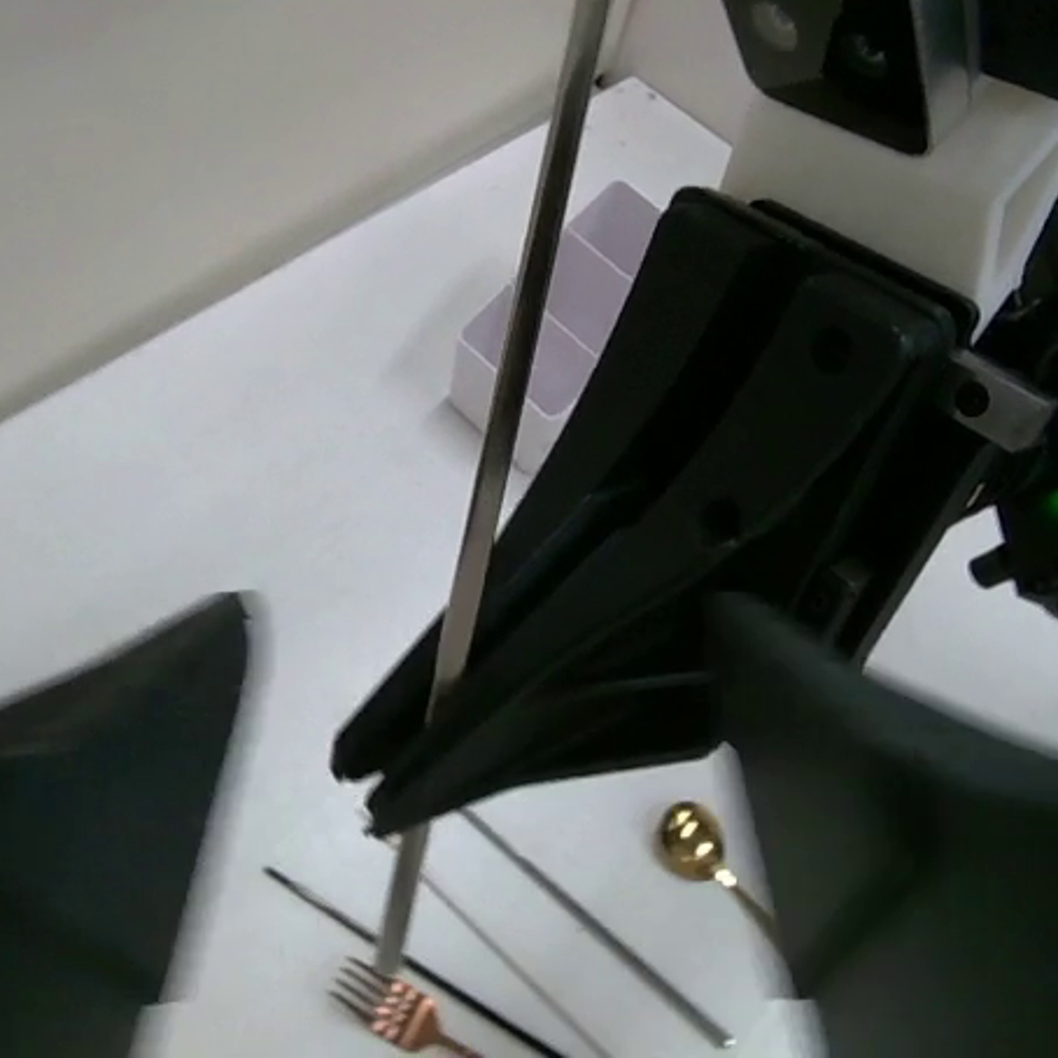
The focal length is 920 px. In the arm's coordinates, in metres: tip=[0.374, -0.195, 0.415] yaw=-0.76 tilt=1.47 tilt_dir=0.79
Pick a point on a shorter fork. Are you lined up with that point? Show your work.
Shorter fork: at (388, 1005)
Where the gripper would land if lowered vertically: (463, 647)
Error right in the picture ≈ 0.011 m (measured parallel to the ground, though from here the point appears left of the landing spot)
Error up in the picture ≈ -0.026 m
Picture right, in the arm's axes = (cos(yaw), sin(yaw)) = (cos(-0.76), sin(-0.76)) = (0.725, -0.689)
Picture up, in the arm's axes = (-sin(yaw), cos(yaw)) = (0.689, 0.725)
Move = error right × picture right + error up × picture up = 0.011 × (0.725, -0.689) + (-0.026) × (0.689, 0.725) = (-0.010, -0.026) m
Target = tip + move = (0.374, -0.195) + (-0.010, -0.026) = (0.364, -0.221) m
Distance to move = √((-0.010)² + (-0.026)²) = 0.028 m
Lined up (within 0.02 m)? 0.028 ≥ 0.02, so no
